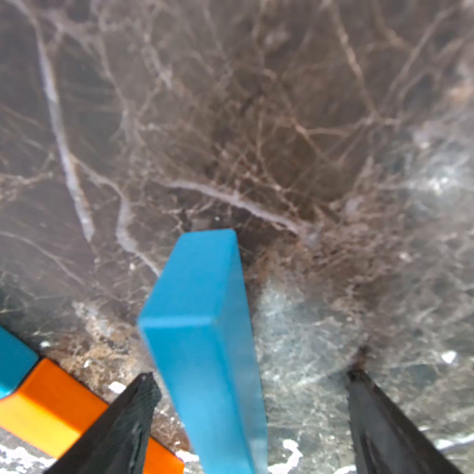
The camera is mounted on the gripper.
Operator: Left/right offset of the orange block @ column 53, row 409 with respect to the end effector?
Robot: For the orange block @ column 53, row 409: 7.3 cm left.
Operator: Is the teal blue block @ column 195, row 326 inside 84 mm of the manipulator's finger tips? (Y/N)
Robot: Y.
